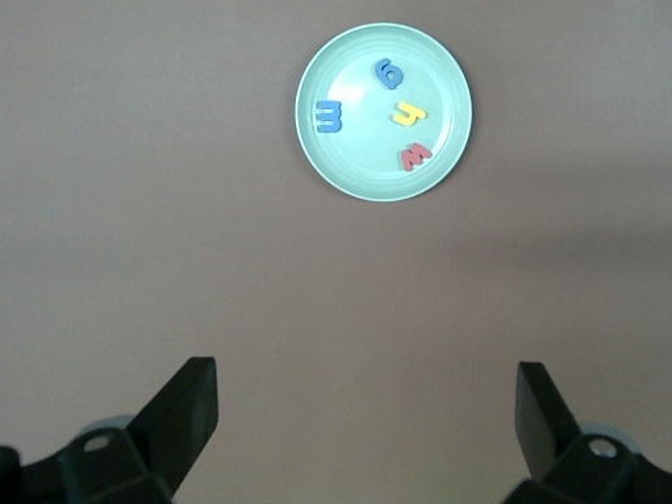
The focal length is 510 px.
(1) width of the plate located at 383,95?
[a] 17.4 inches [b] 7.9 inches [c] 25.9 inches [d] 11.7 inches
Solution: [b] 7.9 inches
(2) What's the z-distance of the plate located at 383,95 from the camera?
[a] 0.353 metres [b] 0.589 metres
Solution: [b] 0.589 metres
